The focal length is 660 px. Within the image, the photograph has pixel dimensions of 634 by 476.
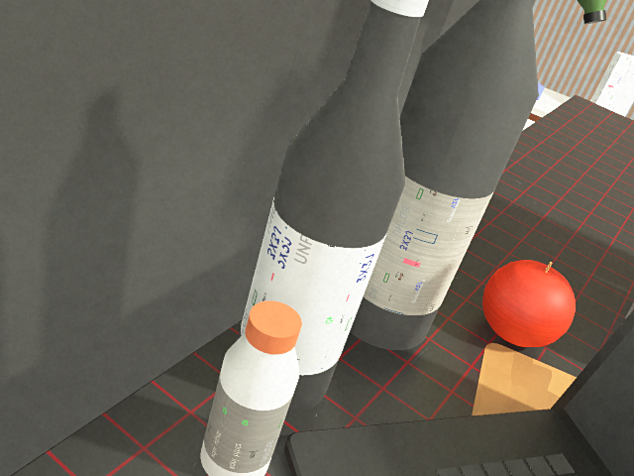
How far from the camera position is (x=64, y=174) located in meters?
0.583

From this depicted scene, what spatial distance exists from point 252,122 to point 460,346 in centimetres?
36.8

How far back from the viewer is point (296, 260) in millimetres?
408

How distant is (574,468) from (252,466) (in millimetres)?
245

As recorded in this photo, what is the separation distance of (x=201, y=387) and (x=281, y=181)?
0.171 m

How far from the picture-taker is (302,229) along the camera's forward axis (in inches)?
15.63

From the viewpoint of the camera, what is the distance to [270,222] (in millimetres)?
421

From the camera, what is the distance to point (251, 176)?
2.795 feet

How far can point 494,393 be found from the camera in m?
0.554

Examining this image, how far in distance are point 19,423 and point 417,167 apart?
52.1cm

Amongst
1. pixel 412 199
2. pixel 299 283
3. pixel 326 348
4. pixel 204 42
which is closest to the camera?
pixel 299 283

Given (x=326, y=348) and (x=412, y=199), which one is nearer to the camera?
(x=326, y=348)

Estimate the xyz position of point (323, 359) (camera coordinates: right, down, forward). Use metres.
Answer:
(0.004, 0.083, 0.457)

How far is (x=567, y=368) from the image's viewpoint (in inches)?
23.90

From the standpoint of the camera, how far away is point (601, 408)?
0.499 metres

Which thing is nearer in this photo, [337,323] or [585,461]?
[337,323]

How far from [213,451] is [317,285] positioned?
0.397 feet

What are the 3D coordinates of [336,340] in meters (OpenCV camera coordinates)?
(0.013, 0.070, 0.452)

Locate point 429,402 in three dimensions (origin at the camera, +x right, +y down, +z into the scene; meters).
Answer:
(0.089, 0.130, 0.526)

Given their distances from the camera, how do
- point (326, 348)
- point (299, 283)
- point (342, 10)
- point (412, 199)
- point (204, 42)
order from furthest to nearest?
point (342, 10) > point (204, 42) > point (412, 199) > point (326, 348) > point (299, 283)

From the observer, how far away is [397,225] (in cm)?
50.6

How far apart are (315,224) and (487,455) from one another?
22.4 cm
